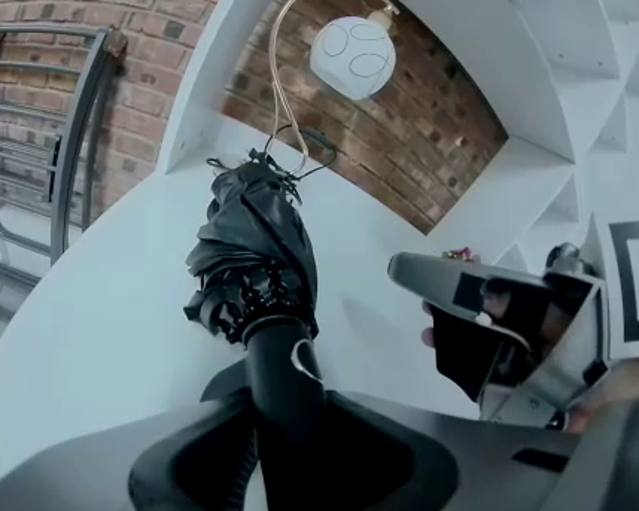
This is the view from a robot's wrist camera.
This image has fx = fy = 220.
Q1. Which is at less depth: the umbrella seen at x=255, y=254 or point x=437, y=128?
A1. umbrella seen at x=255, y=254

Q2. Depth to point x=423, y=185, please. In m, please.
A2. 0.735

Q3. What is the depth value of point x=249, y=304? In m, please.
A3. 0.103

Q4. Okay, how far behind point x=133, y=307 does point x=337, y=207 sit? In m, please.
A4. 0.391

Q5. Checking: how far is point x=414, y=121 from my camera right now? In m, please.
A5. 0.596

